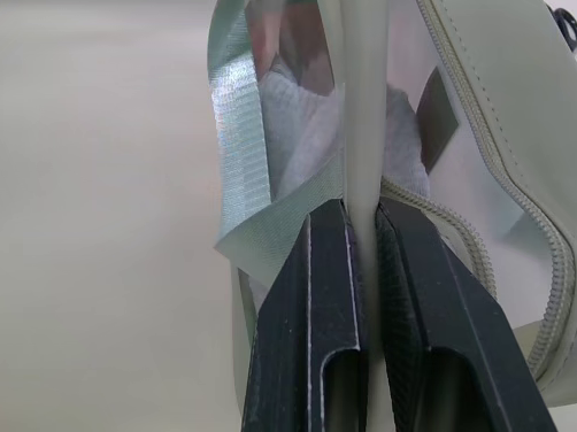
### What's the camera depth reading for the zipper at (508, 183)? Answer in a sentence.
The zipper at (508, 183) sits about 10.0 cm away.

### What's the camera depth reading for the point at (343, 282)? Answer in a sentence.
The point at (343, 282) sits about 6.7 cm away.

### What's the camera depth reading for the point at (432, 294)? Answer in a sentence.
The point at (432, 294) sits about 6.5 cm away.

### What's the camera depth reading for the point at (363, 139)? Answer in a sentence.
The point at (363, 139) sits about 8.8 cm away.

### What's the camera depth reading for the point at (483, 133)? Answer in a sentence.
The point at (483, 133) sits about 10.4 cm away.

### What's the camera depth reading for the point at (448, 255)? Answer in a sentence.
The point at (448, 255) sits about 7.1 cm away.

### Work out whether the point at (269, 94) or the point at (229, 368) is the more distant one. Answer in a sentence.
The point at (229, 368) is farther.

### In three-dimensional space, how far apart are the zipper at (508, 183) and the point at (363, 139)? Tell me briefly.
3.7 cm

